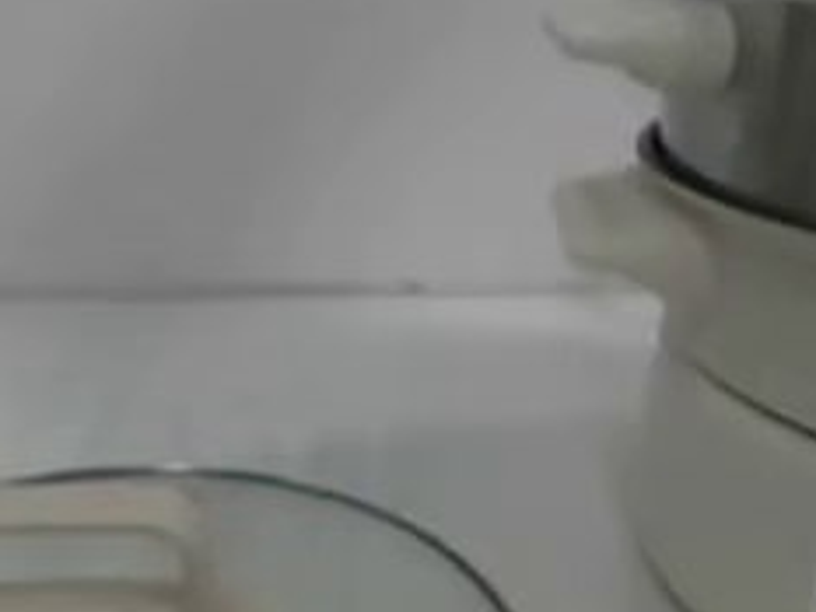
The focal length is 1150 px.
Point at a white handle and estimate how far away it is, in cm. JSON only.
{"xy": [656, 36], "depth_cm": 31.4}
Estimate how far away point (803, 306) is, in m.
0.30
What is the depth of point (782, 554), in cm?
32.9
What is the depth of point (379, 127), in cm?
65.1
